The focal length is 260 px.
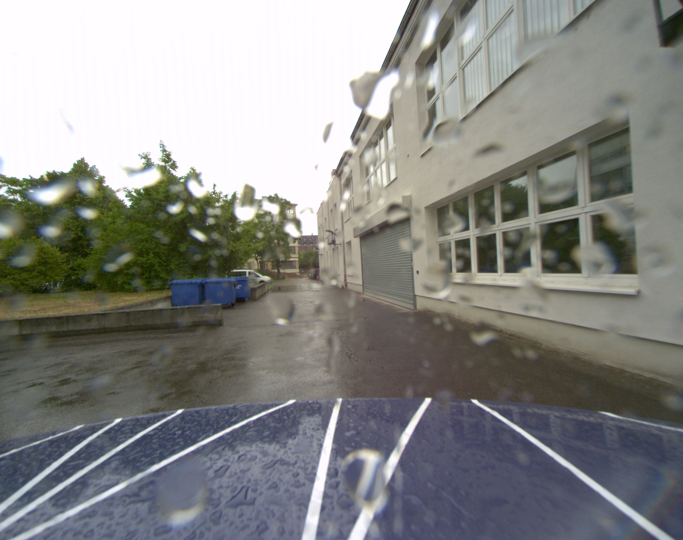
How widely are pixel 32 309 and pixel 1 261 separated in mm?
5514

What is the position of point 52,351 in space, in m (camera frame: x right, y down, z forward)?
(-6.41, 1.79, 5.84)

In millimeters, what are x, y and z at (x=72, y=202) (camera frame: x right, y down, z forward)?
(-25673, -6465, 24947)

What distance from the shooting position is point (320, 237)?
33476mm

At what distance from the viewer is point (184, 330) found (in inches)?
267

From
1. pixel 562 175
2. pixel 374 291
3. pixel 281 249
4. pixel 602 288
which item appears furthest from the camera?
pixel 281 249

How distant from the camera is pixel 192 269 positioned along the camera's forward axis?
16.2 m

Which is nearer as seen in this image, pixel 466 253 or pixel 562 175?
pixel 562 175

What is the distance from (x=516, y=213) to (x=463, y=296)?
4382 mm

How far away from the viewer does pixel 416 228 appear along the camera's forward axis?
8177mm

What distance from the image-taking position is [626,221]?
306 centimetres

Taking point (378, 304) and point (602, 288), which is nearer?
point (602, 288)

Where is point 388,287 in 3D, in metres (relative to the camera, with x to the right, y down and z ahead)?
(1.95, 0.71, 10.89)

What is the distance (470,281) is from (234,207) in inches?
673

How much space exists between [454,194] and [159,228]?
16830 mm

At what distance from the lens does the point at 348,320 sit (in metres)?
7.62

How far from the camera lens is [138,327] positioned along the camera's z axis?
260 inches

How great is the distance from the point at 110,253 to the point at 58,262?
4.72m

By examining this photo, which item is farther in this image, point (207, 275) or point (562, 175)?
point (207, 275)

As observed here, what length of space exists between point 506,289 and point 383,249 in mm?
6656

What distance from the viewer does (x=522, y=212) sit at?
8206mm

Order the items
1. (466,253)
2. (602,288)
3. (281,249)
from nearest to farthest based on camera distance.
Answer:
(602,288)
(466,253)
(281,249)

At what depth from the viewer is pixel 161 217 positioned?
14087 millimetres
